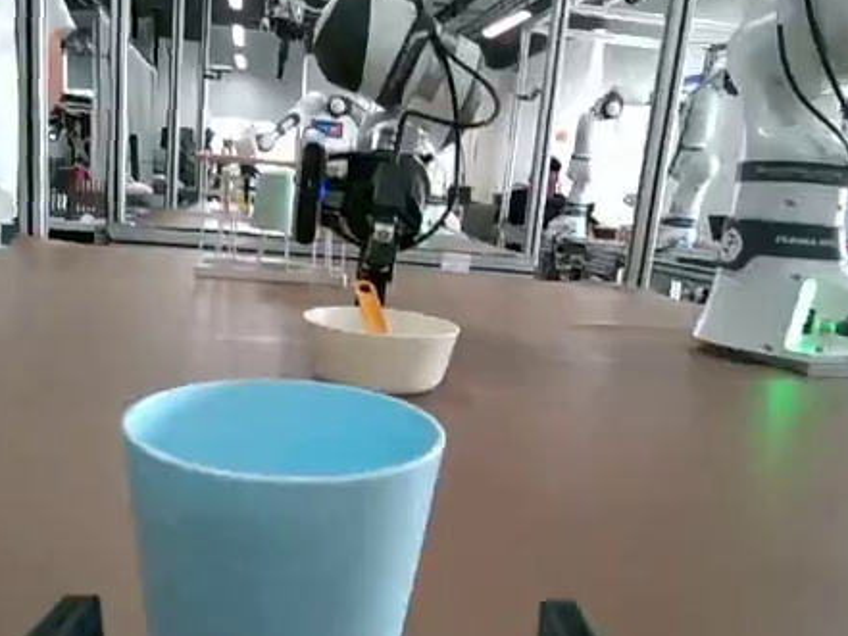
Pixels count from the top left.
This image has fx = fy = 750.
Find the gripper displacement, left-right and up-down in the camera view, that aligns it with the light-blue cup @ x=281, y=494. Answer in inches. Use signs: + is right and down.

-0.3, -1.0

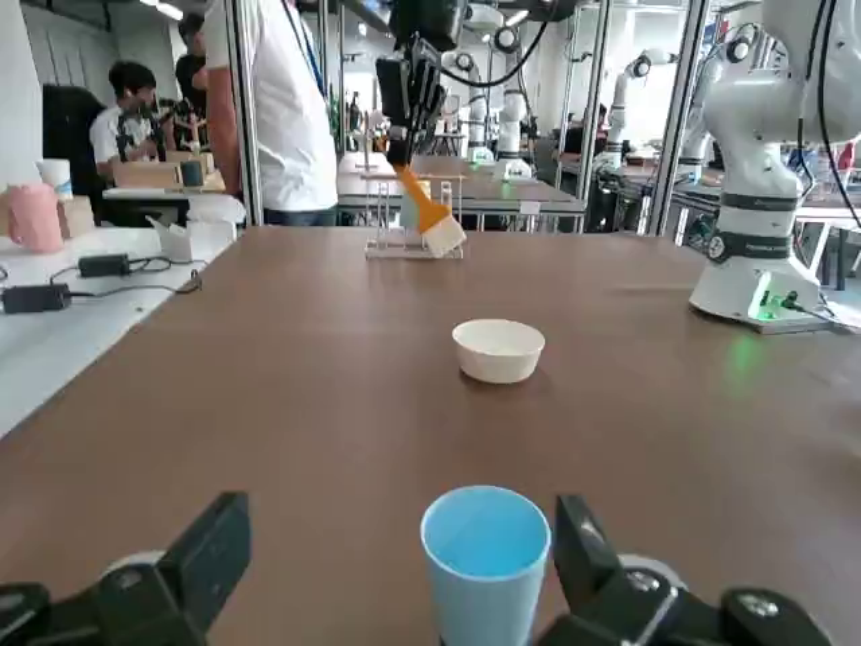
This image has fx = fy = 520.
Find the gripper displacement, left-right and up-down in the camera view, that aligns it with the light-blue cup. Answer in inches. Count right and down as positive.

+1.6, +4.1

